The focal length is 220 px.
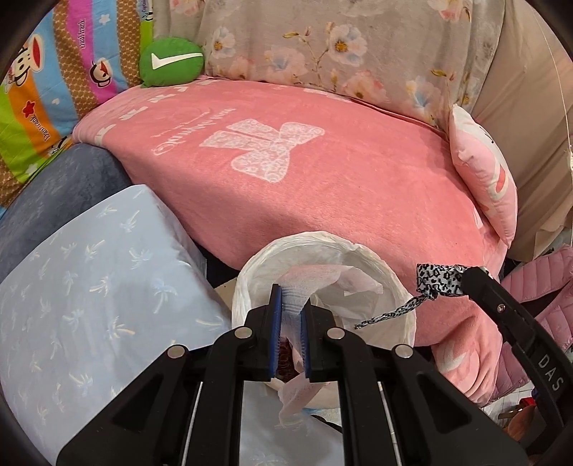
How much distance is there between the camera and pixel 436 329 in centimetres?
35.1

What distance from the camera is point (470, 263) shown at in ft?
1.042

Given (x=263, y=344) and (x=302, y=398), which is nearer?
(x=263, y=344)

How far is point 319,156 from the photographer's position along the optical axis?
44.4cm

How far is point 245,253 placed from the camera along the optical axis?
448 mm

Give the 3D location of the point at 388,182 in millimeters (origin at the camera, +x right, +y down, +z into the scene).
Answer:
(201, -108, 420)

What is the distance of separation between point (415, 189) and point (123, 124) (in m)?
0.861

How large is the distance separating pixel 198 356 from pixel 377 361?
66 mm

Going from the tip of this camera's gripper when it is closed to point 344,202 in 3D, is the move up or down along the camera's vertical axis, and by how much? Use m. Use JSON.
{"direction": "up", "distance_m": 0.090}

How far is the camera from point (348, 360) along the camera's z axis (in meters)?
0.061

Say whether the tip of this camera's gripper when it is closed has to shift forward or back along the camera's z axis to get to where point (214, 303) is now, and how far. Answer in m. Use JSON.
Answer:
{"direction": "forward", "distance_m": 0.147}

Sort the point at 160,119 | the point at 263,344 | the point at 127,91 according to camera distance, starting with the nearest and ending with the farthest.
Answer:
the point at 263,344 < the point at 160,119 < the point at 127,91

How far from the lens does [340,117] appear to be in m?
0.600

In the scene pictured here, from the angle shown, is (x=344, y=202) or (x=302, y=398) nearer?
(x=302, y=398)

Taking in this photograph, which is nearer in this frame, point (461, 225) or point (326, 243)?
point (326, 243)

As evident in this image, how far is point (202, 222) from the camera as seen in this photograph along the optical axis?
1.502 feet

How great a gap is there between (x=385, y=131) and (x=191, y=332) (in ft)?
2.298

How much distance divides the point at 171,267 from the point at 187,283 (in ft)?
0.126

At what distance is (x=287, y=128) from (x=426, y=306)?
50.3cm

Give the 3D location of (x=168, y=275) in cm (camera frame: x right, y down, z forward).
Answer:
(-18.0, 6.0, 28.3)

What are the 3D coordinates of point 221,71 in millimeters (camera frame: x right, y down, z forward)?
(-348, -811, 835)

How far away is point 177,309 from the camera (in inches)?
10.04

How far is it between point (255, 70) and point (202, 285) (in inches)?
38.28

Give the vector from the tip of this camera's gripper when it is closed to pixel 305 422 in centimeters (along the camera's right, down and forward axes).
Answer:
(1.6, 18.3, 5.6)

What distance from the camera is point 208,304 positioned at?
270mm

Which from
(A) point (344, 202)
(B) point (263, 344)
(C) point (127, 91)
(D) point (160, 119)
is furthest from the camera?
(C) point (127, 91)

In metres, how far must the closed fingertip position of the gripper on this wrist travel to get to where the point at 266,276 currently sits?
0.219
